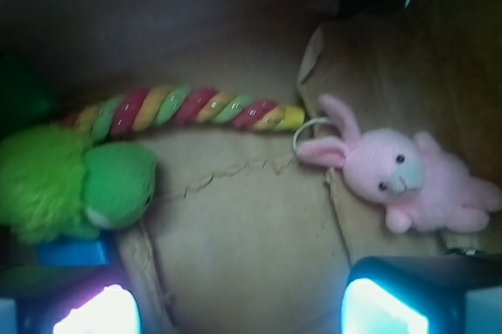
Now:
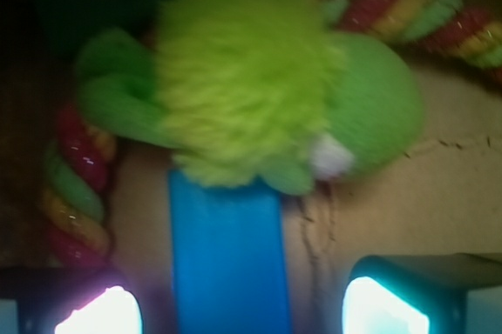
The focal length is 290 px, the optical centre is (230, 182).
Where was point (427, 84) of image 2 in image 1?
[197, 140]
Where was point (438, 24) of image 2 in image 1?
[175, 110]
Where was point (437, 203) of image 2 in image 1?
[224, 214]
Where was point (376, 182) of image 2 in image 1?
[179, 211]
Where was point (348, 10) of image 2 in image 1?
[113, 119]
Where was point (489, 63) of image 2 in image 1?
[223, 120]
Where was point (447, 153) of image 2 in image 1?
[222, 180]
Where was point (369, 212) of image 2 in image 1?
[179, 233]
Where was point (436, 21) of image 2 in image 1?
[172, 109]
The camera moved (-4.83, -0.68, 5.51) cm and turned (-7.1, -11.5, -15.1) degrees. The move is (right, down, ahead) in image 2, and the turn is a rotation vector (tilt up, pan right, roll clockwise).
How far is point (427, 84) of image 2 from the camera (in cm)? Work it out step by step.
Match in image 1: (197, 140)
Lens distortion: too large to triangulate
Depth by eye ≈ 9.9 cm
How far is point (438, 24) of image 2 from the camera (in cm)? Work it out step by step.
Match in image 1: (175, 110)
Lens distortion: too large to triangulate
Depth by eye ≈ 7.8 cm
